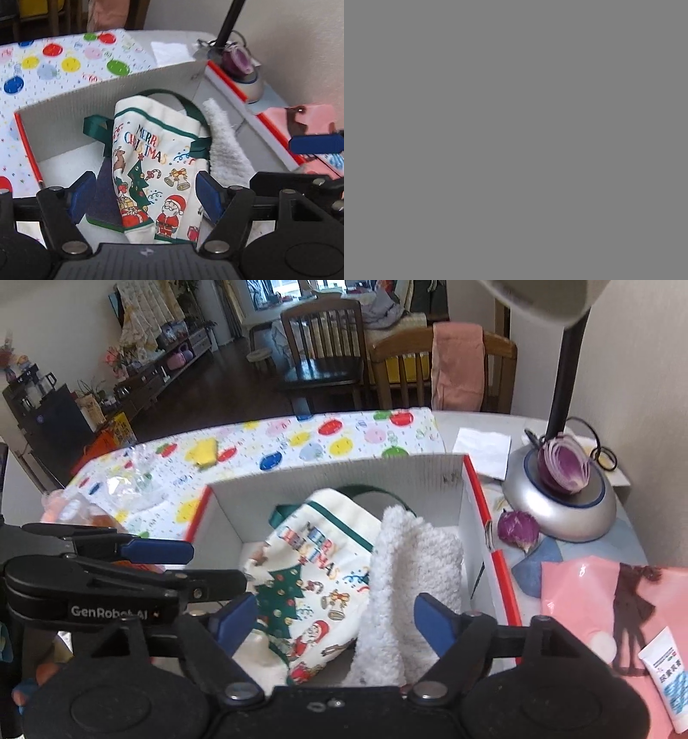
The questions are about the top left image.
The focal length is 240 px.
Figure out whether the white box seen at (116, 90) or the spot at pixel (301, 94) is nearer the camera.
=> The white box seen at (116, 90)
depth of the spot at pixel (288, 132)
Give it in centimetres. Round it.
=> Approximately 44 cm
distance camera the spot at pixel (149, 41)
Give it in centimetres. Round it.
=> Approximately 52 cm
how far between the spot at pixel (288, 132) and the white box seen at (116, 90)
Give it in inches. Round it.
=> Approximately 14 in
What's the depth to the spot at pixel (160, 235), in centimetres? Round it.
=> Approximately 25 cm
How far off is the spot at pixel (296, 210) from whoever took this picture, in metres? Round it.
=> Approximately 0.08 m
